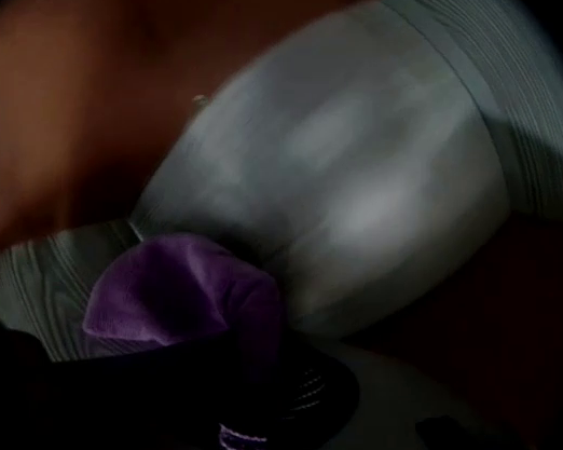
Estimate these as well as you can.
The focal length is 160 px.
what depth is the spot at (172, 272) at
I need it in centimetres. Around 9.9 cm.
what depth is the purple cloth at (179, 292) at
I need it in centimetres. Around 9.7 cm.
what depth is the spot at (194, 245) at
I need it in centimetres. Around 10.3 cm.
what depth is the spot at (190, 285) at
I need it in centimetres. Around 9.9 cm.
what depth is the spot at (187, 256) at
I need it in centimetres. Around 10.1 cm.
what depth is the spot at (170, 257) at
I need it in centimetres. Around 10.1 cm.
